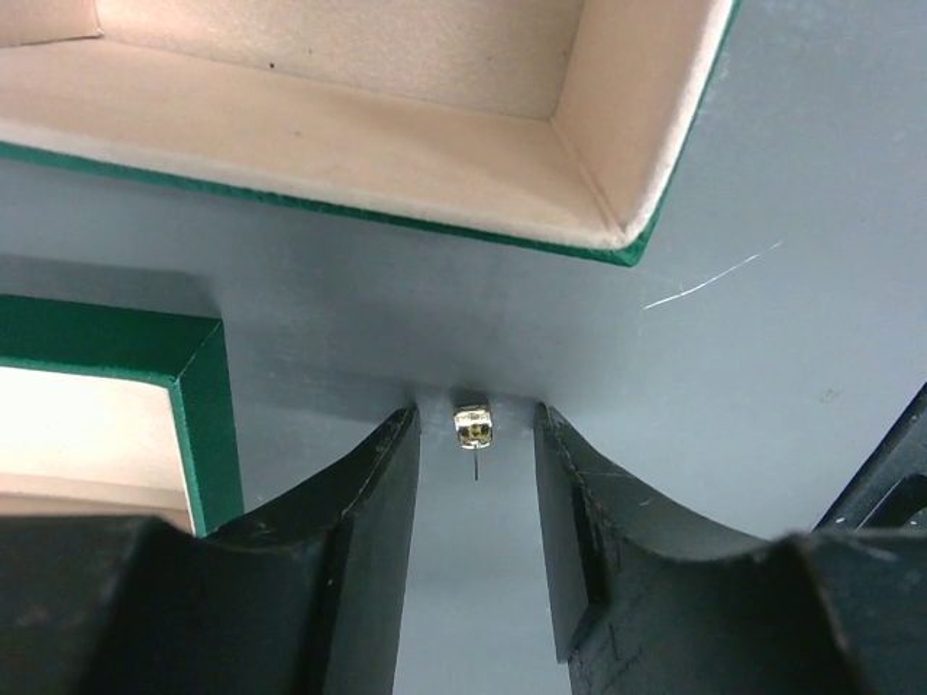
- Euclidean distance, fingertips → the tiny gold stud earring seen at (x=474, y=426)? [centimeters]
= 0.2
